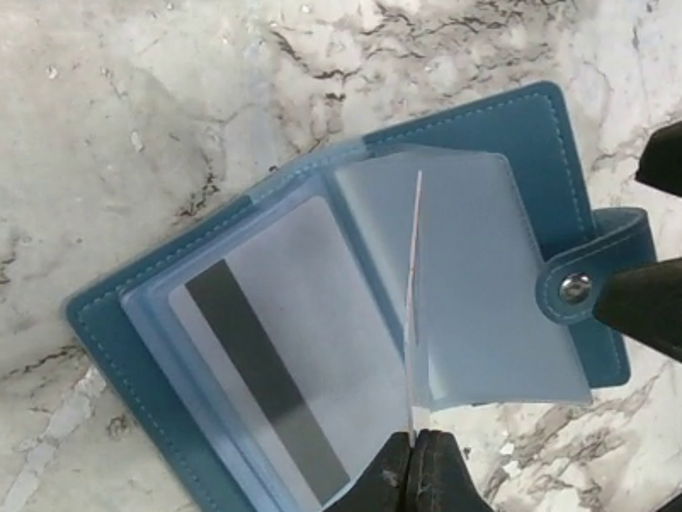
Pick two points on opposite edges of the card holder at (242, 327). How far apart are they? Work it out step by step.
Real size ≈ 13.7 cm
Edges: (141, 423), (589, 209)
Apparent size = √((589 − 141)² + (423 − 209)²) = 496 px
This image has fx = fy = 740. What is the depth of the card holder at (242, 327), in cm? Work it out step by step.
Distance from the camera = focal length × real size / apparent size = 740 × 13.7 / 496 = 20.4 cm
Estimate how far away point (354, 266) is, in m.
0.225
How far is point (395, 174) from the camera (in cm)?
20.9
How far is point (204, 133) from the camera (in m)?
0.199
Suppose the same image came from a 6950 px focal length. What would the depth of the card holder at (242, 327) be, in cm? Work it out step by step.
Distance from the camera = focal length × real size / apparent size = 6950 × 13.7 / 496 = 192.0 cm
